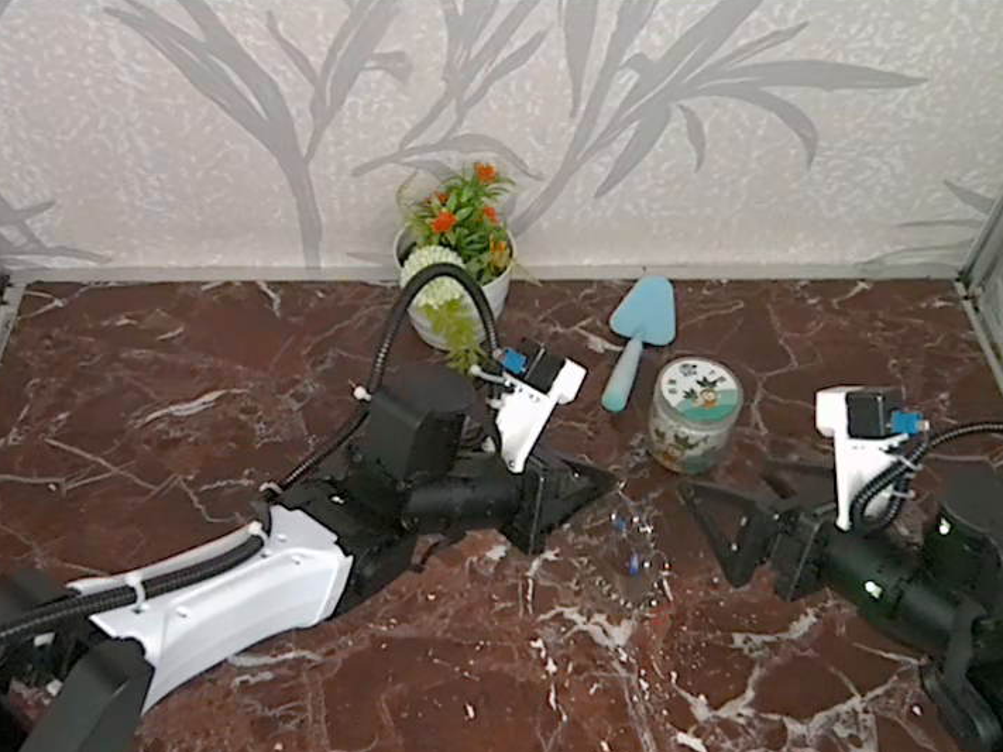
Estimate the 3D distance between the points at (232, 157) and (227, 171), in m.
0.022
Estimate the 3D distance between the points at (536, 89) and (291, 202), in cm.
31.4
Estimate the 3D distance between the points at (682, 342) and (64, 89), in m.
0.724
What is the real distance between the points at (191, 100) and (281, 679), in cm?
59.9
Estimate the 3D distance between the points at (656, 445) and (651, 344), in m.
0.157
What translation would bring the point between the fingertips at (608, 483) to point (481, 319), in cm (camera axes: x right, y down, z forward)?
-10.3, -12.6, -6.7
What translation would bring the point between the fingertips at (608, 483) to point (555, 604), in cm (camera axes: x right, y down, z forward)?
-2.6, 13.0, 14.9
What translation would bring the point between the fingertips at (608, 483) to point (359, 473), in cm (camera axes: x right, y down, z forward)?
-18.8, -2.0, -12.2
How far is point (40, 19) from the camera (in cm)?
102.3
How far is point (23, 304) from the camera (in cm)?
123.3
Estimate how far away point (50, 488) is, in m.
1.055
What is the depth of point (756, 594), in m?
0.976
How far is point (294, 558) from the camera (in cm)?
60.5
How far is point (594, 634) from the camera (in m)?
0.947
